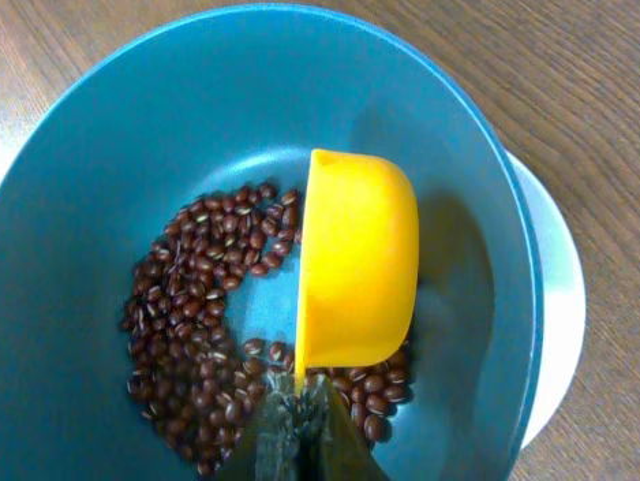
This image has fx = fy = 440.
> Give me the range from the camera to the bowl. Round it.
16 cm
> Give me a length estimate for the yellow scoop. Round it.
5 cm
> How far is the yellow scoop from where the picture was taken? Round it.
11 cm
